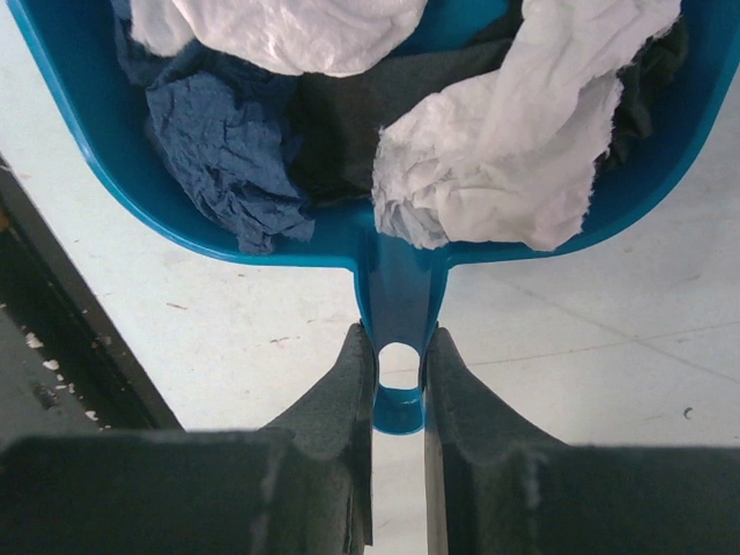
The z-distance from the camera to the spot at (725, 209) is 7 inches.
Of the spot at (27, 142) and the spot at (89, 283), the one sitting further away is the spot at (89, 283).
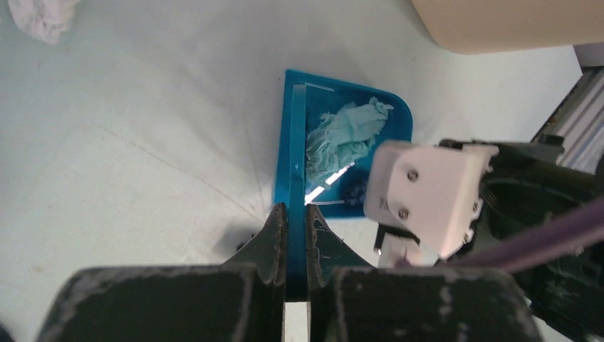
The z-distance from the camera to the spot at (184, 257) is 10 inches.
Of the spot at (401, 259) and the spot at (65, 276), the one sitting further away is the spot at (65, 276).
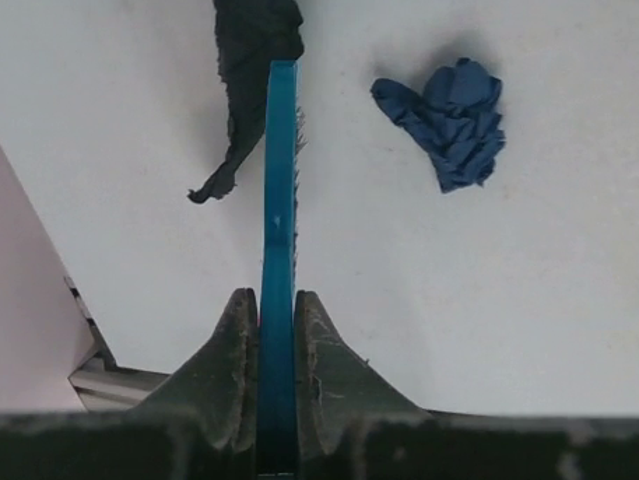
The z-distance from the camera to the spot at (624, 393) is 10 inches.
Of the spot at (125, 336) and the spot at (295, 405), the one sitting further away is the spot at (125, 336).
